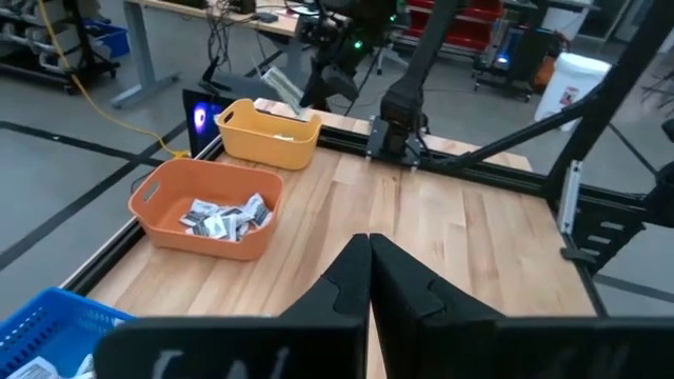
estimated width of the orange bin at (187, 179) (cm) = 21
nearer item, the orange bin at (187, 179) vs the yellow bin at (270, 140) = orange bin
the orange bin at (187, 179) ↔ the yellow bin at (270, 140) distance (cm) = 17
